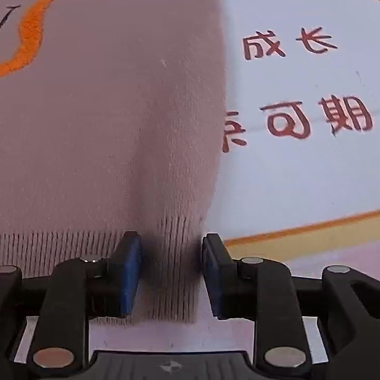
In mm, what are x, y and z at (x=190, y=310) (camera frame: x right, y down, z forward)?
(0, 46, 143)

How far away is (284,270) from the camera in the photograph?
0.094 metres

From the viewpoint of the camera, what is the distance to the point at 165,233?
14.5cm

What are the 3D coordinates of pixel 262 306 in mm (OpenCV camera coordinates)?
(15, 24, 78)

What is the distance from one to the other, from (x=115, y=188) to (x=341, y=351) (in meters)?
0.138

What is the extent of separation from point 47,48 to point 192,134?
12.6 cm

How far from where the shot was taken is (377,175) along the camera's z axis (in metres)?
0.183

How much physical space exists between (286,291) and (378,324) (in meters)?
0.023

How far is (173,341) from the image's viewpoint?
147mm

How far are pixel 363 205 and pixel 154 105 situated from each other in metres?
0.117

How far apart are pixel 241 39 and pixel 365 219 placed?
0.137 meters

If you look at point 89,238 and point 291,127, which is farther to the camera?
point 291,127

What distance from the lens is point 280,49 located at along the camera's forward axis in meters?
0.231

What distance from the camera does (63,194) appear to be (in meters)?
0.181

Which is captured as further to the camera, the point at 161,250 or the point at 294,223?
the point at 294,223

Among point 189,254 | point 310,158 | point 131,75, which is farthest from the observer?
point 131,75

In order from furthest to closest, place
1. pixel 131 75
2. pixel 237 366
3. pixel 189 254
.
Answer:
pixel 131 75, pixel 189 254, pixel 237 366

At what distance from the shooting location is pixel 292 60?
0.740ft

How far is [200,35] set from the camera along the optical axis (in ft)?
0.732

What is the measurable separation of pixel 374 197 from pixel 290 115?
0.063 m

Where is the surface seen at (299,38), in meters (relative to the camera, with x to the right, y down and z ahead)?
(0.073, -0.097, 0.236)

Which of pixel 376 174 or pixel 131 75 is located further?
pixel 131 75

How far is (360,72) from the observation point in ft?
0.714
